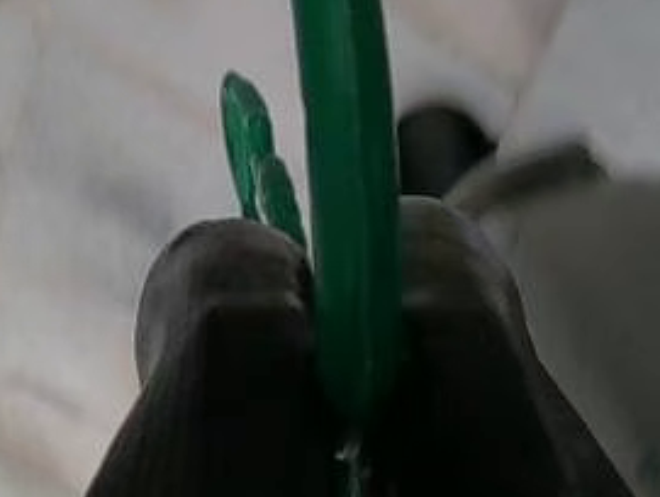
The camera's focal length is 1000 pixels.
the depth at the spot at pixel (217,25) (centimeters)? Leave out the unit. 61
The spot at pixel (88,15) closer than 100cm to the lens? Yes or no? Yes.
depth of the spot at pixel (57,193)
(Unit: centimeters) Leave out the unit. 64
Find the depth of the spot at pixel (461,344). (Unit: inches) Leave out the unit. 3
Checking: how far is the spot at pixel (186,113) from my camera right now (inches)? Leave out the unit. 24
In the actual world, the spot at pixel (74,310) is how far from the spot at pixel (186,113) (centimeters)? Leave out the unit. 16
